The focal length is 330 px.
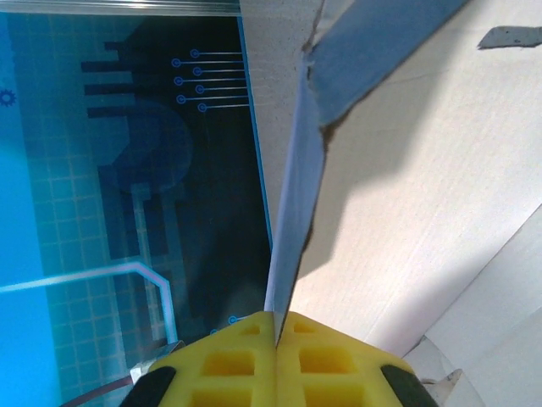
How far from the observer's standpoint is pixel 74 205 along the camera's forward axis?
595 mm

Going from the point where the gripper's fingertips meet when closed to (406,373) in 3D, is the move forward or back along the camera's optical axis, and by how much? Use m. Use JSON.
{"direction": "back", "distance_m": 0.032}

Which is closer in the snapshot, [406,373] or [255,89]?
[406,373]

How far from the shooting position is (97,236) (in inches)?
23.79

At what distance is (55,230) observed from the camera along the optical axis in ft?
1.921

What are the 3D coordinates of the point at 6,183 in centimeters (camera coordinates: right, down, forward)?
(-46.0, -4.0, 56.8)

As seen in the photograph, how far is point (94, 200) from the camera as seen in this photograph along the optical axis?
1.984 feet

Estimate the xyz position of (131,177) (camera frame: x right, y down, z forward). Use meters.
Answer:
(-0.266, -0.055, 0.624)

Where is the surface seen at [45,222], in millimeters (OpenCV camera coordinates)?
(-402, 28, 581)

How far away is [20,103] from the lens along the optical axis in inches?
22.76

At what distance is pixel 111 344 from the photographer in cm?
60.3

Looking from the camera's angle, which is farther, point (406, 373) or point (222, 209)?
point (222, 209)

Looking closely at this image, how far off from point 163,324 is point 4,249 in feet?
0.984

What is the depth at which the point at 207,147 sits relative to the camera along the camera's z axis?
66.8 centimetres

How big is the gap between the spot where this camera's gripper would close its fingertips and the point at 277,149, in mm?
447

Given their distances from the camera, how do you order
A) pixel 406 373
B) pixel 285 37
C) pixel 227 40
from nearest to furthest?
pixel 406 373
pixel 285 37
pixel 227 40

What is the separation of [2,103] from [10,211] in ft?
0.621

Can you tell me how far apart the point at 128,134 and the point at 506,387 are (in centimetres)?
64.4

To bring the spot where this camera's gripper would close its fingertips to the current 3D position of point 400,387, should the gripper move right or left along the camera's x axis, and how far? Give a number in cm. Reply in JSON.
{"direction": "right", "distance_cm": 2.0}

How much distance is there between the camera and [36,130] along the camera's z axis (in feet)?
1.914

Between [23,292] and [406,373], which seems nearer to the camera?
[406,373]

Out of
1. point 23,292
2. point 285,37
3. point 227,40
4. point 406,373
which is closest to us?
point 406,373

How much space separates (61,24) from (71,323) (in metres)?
0.543

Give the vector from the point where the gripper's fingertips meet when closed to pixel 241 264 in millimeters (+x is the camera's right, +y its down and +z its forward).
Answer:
(-64, 84, 585)

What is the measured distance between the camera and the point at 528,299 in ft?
0.539

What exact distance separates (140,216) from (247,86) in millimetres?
342

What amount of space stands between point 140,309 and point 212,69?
49.5 centimetres
